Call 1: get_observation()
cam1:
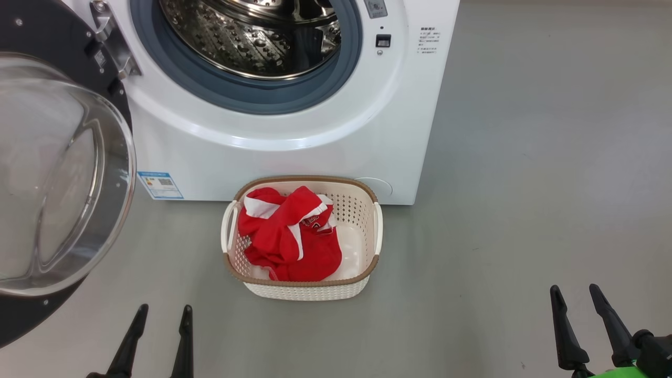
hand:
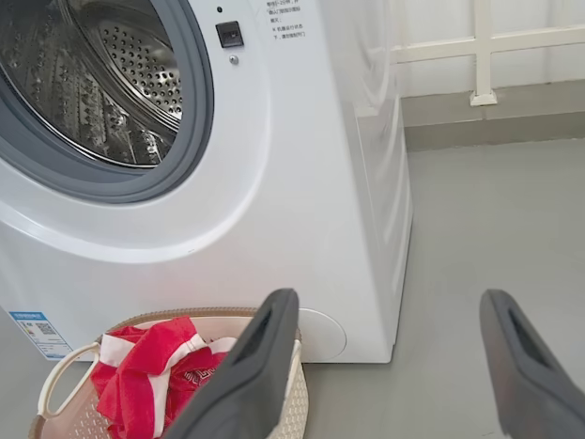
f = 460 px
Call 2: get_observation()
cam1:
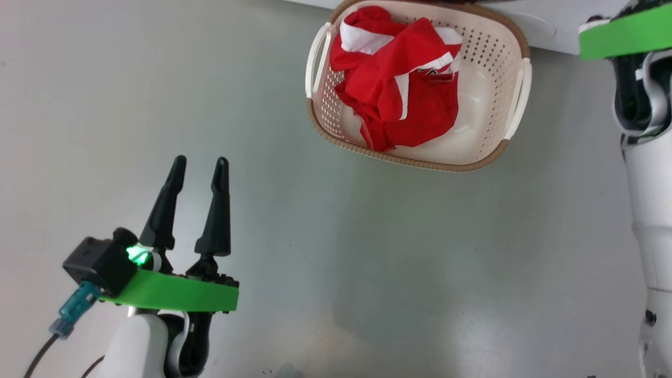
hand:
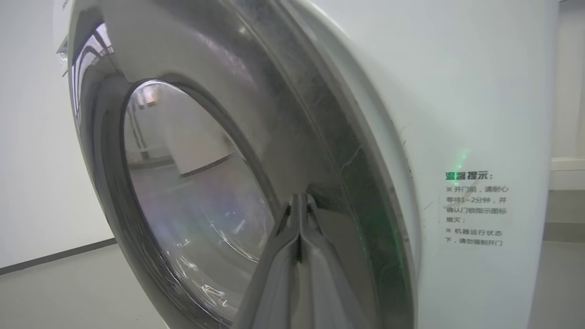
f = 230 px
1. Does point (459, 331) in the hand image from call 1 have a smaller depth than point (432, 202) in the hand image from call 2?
no
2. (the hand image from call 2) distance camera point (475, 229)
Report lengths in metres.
0.125
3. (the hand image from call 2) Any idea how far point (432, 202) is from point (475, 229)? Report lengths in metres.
0.026
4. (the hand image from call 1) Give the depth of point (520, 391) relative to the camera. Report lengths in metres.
0.074
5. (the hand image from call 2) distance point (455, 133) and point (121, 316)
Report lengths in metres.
1.133
